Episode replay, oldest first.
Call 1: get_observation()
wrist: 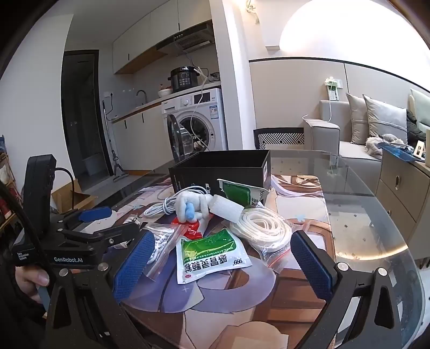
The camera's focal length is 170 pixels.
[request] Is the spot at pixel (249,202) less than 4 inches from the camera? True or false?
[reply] false
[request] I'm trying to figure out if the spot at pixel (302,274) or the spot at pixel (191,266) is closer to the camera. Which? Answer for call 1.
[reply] the spot at pixel (302,274)
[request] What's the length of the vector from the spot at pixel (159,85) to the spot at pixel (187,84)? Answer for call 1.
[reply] about 36.4 inches
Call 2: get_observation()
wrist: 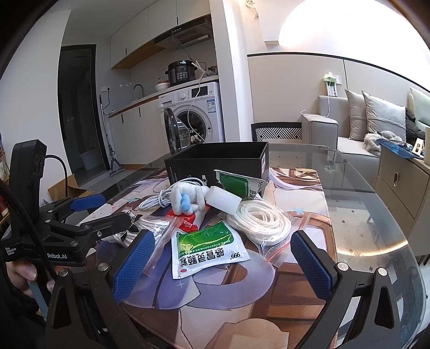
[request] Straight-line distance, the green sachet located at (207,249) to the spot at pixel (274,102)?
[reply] about 67.3 inches
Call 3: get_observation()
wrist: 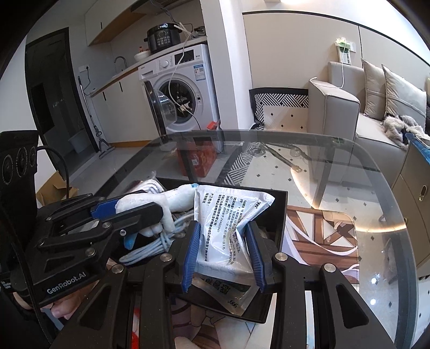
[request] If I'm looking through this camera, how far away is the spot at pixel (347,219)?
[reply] about 7.4 inches
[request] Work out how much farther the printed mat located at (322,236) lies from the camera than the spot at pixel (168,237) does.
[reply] about 1.3 inches
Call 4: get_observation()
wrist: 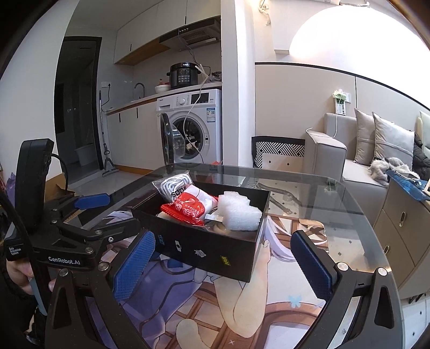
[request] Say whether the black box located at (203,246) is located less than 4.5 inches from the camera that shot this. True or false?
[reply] false
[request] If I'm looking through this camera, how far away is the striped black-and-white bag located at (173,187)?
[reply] about 10.3 inches
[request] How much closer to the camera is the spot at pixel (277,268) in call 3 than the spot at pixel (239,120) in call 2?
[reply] 45.6 inches
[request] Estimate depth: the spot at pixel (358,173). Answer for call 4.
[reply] about 30.8 inches
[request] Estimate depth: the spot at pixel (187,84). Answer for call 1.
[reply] about 51.7 inches
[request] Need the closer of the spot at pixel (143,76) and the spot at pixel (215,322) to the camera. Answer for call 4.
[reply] the spot at pixel (215,322)
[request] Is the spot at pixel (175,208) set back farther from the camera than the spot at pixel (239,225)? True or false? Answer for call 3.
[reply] true
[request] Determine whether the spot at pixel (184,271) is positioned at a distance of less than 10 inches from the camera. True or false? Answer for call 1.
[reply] true
